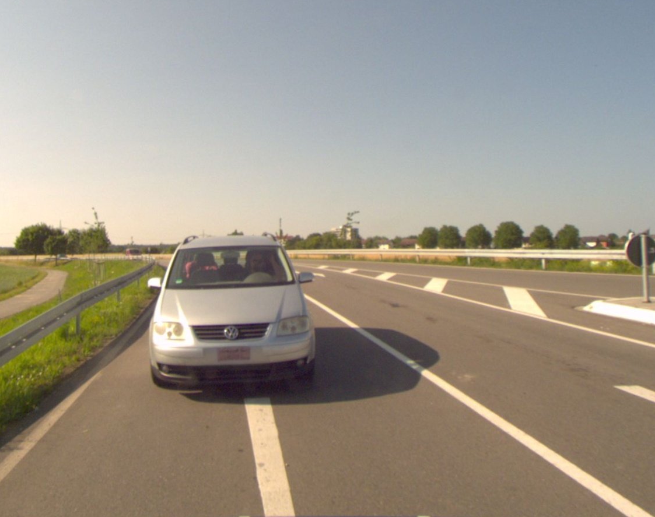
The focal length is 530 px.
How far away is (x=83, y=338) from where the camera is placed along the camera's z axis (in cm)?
876

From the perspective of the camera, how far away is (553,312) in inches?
451

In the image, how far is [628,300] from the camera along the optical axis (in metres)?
13.0

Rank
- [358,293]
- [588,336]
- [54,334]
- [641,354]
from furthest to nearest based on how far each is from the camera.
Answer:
[358,293] → [588,336] → [641,354] → [54,334]

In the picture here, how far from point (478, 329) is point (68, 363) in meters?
6.69

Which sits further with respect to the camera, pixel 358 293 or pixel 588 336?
pixel 358 293

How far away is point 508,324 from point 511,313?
134 cm

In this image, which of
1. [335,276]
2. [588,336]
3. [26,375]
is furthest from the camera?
[335,276]

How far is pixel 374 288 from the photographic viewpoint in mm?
16780

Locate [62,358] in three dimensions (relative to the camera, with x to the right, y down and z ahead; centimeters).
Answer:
(-395, 147, 733)

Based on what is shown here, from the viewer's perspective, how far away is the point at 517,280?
18391 mm

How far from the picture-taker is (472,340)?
28.4 feet

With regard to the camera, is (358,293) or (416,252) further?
(416,252)

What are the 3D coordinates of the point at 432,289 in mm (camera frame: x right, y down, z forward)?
(2824, 868, 15823)

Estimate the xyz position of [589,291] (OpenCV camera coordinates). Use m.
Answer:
(6.56, 0.83, 14.96)

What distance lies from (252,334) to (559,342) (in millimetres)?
5365

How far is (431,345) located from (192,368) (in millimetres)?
4489

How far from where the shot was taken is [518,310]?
1170 cm

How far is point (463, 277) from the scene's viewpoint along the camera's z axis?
20.1 m

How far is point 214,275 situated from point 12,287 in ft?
138

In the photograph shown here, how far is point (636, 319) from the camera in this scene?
388 inches

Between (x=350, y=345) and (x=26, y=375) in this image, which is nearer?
(x=26, y=375)

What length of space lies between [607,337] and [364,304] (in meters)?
5.35
